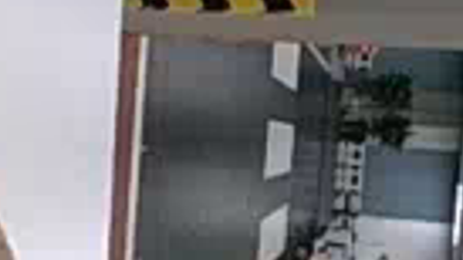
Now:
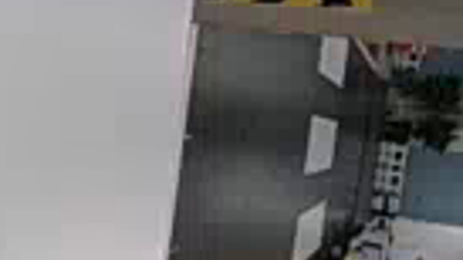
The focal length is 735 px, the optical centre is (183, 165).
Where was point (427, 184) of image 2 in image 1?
[386, 181]
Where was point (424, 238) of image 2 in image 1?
[387, 234]
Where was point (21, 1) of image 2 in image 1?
out of view
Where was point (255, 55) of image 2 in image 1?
[207, 64]
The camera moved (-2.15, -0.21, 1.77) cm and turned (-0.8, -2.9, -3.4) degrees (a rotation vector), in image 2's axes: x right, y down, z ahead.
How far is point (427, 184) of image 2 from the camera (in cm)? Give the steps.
Same point in image 1: (386, 181)
Lens distortion: small
Without the rotation = (386, 181) rotated by (0.8, 2.9, 3.4) degrees = (426, 184)
Disparity in x = 426 - 427 = -1 px, too small to triangulate
Estimated depth ≈ 1393.8 cm
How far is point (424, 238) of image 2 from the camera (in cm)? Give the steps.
Same point in image 1: (387, 234)
Lens distortion: small
Without the rotation = (387, 234) rotated by (0.8, 2.9, 3.4) degrees = (423, 238)
Disparity in x = 423 - 424 = -1 px, too small to triangulate
Estimated depth ≈ 1387.6 cm
